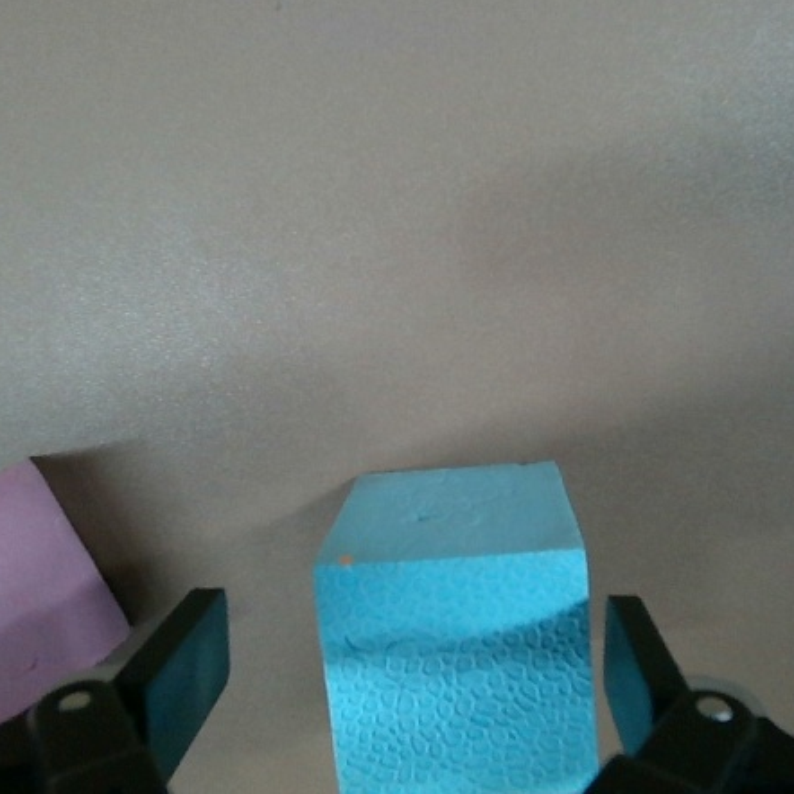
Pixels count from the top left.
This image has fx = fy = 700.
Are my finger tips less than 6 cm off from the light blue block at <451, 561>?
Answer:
yes
